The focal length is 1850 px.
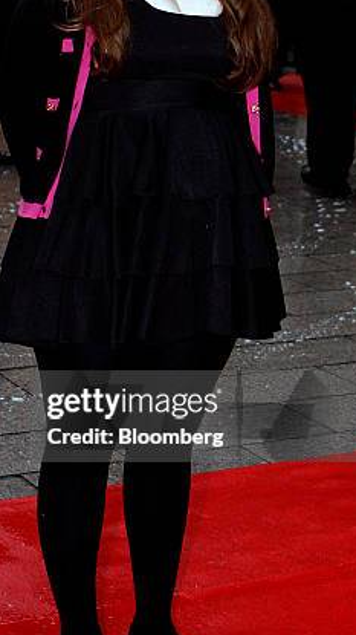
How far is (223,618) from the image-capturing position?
4.53 metres

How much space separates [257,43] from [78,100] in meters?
0.42

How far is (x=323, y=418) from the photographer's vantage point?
6197 millimetres

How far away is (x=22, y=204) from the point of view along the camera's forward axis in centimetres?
404

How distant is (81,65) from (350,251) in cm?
519

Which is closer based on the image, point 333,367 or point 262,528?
point 262,528

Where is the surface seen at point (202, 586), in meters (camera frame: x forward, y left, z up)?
(4.74, -0.06, -0.68)

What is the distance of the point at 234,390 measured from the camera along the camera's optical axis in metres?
6.57

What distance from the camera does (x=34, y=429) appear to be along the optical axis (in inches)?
235

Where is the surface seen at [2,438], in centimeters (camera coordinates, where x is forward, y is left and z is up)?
(586, 56, -38)

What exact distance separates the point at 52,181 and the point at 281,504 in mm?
1690

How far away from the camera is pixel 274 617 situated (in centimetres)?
455

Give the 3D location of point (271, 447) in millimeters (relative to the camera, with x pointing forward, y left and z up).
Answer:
(5896, -296, -412)

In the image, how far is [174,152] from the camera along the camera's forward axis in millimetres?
3944

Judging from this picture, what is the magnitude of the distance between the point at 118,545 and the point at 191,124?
1462 mm

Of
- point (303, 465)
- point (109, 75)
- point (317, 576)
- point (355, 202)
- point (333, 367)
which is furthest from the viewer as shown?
point (355, 202)

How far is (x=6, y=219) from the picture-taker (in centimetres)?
955

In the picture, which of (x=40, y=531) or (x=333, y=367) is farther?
(x=333, y=367)

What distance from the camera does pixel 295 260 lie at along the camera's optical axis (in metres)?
8.75

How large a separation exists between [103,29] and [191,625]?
1.49 metres

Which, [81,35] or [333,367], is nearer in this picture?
[81,35]

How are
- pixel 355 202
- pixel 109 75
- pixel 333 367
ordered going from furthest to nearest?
pixel 355 202
pixel 333 367
pixel 109 75

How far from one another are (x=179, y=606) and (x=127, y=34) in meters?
1.49
